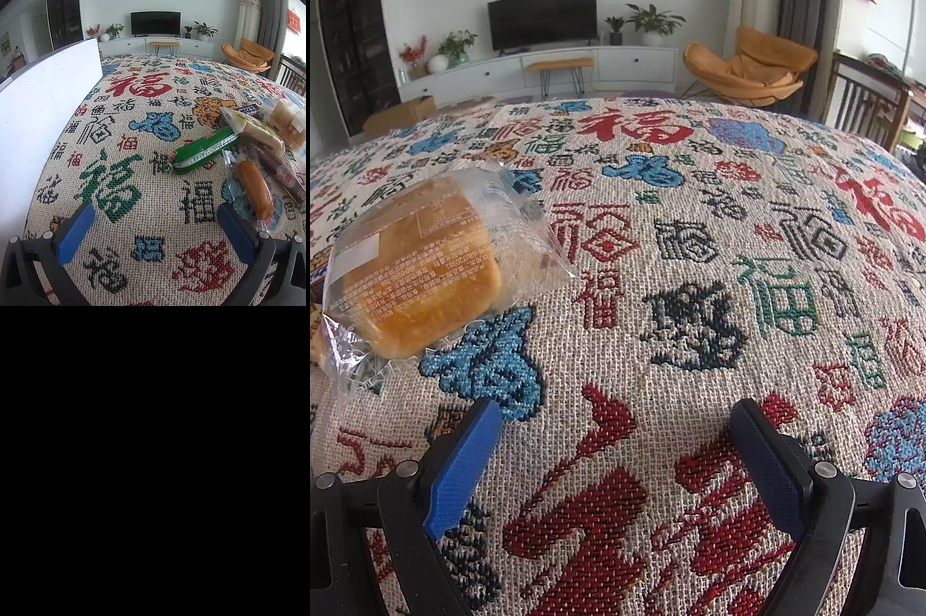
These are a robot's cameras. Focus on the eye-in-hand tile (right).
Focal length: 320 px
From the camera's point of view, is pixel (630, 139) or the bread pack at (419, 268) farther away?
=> That's pixel (630, 139).
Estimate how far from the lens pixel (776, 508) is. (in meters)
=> Estimated at 0.066m.
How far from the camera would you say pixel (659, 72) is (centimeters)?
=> That's 200.8cm.
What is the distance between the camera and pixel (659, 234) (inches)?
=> It's roughly 7.1in from the lens.
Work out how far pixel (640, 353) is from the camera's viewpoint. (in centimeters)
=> It's 13.3cm away.
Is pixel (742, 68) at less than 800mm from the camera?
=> No.
